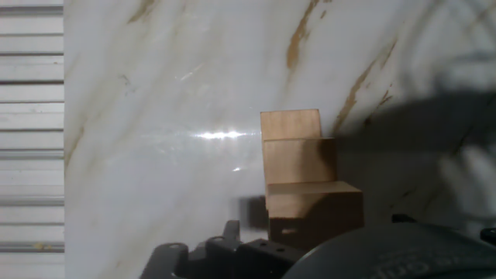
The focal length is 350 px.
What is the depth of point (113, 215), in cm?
33.5
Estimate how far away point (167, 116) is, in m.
0.334
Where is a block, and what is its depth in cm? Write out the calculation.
Position in the image: (295, 162)
Opposite edges: (263, 162), (335, 159)
Apparent size = sqrt((335 - 263)^2 + (162 - 159)^2) = 72 px
Physical size ≈ 4.8 cm
Depth = focal length * physical size / apparent size = 350 * 4.8 / 72 = 23.3 cm
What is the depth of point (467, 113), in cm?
32.6
